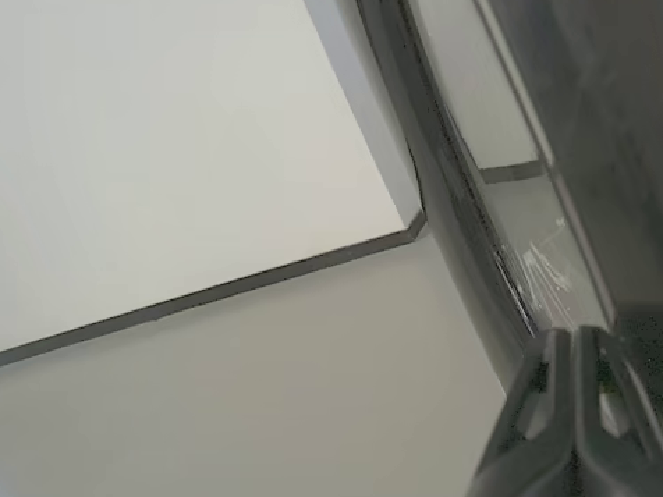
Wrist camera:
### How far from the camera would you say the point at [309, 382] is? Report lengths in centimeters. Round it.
Roughly 115 centimeters

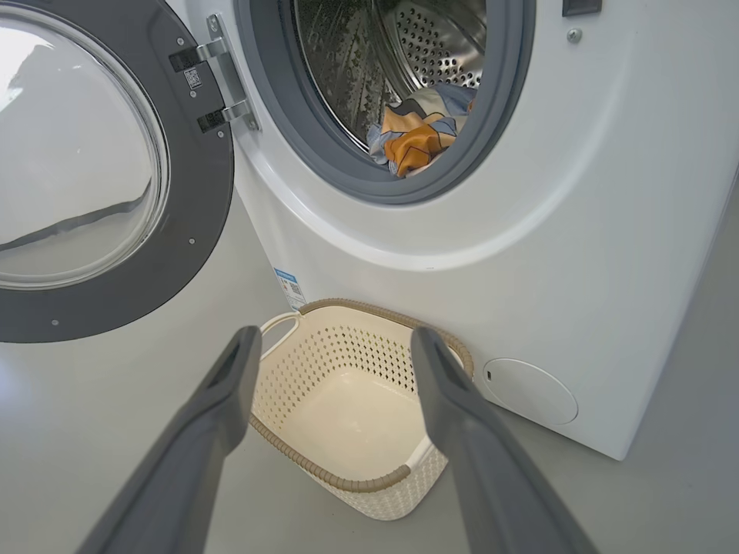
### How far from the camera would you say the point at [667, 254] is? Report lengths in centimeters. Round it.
Roughly 26 centimeters

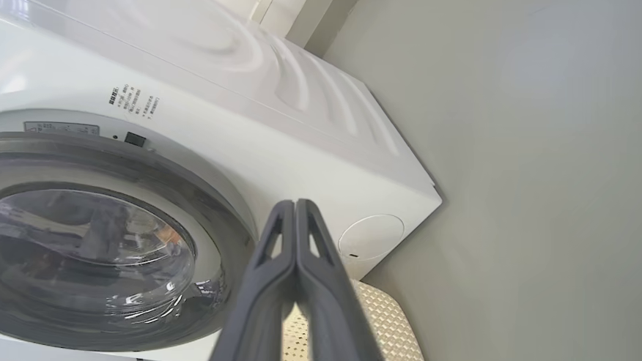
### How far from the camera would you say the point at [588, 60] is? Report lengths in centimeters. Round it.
Roughly 43 centimeters

